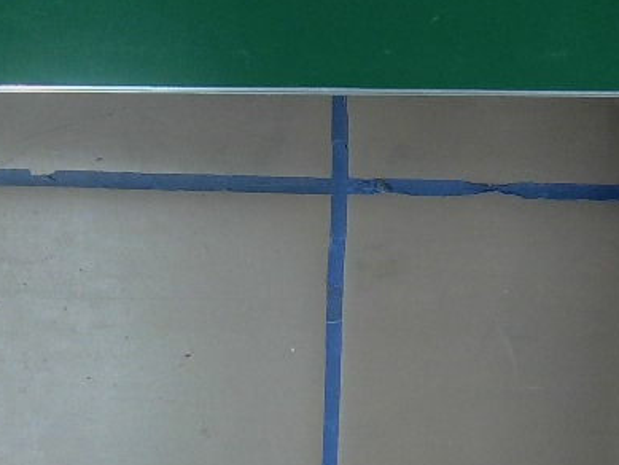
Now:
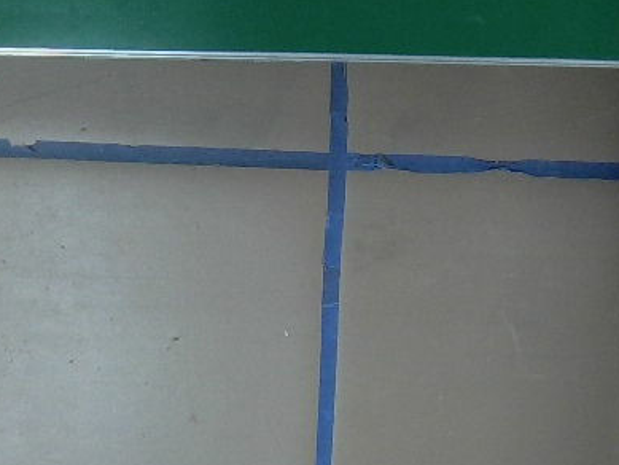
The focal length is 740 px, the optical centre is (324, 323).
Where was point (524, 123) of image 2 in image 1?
[515, 148]
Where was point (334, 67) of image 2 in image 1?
[335, 100]
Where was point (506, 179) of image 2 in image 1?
[499, 200]
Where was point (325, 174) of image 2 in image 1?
[327, 198]
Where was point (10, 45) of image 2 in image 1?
[33, 84]
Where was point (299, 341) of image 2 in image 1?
[305, 356]
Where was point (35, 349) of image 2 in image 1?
[54, 367]
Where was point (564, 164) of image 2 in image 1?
[553, 186]
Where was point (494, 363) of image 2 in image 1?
[490, 376]
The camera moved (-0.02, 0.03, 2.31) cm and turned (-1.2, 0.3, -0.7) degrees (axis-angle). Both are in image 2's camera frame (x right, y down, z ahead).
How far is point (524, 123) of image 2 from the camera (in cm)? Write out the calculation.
Same point in image 1: (515, 148)
Lens distortion: small
With the camera's turn undone = (515, 148) rotated by (1.2, -0.3, 0.7) degrees = (514, 134)
Parallax in y = 134 - 123 = 11 px
Pixels from centre = 134 - 323 = -189 px
Depth = (focal length · move down - pixels from centre · move ahead) / parallax = (740 · 0.03 - (-189) · 2.31) / 11 = (22.2 - (-436.59)) / 11 = 458.79 / 11 = 41.7 cm
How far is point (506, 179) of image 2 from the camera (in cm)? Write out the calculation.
Same point in image 1: (499, 200)
Lens distortion: small
With the camera's turn undone = (499, 200) rotated by (1.2, -0.3, 0.7) degrees = (497, 186)
Parallax in x = 497 - 506 = -9 px, too small to triangulate
Depth by eye ≈ 42.6 cm
